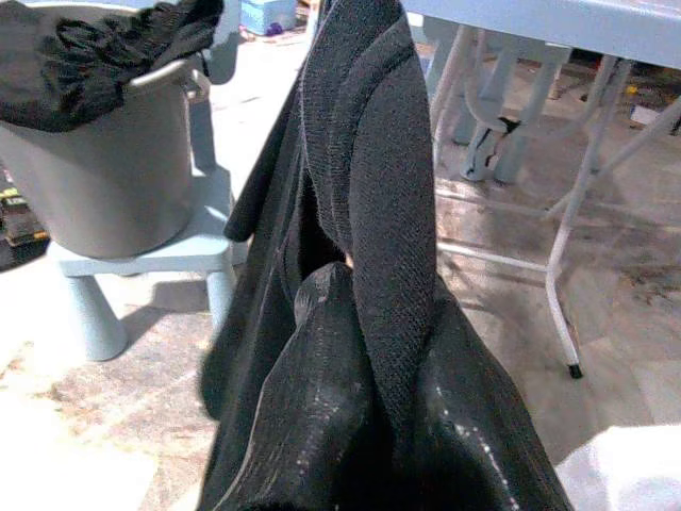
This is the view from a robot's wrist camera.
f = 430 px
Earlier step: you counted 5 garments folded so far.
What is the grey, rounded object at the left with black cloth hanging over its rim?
It is a bucket.
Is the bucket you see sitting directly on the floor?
No, it's on a chair.
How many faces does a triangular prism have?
A triangular prism has five faces.
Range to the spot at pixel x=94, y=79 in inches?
18.9 inches
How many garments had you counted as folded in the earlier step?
You had counted 5 garments folded.
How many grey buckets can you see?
There is one grey bucket.
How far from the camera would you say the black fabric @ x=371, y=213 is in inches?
2.5 inches
